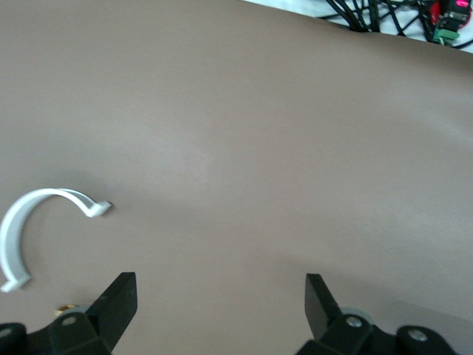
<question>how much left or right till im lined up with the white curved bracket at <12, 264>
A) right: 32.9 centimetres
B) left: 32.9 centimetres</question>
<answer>B)</answer>
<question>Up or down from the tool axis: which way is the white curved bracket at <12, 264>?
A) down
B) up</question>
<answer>A)</answer>
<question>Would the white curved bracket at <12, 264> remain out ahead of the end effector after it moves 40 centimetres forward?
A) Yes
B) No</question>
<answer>B)</answer>
